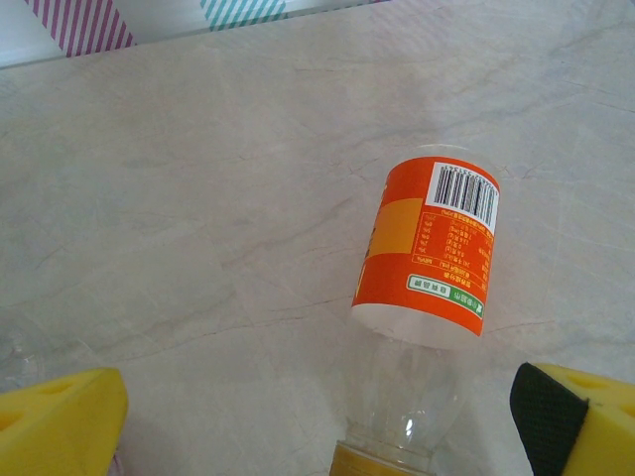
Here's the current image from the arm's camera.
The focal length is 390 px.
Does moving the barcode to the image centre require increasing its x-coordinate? No.
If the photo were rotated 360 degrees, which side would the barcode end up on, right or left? Right.
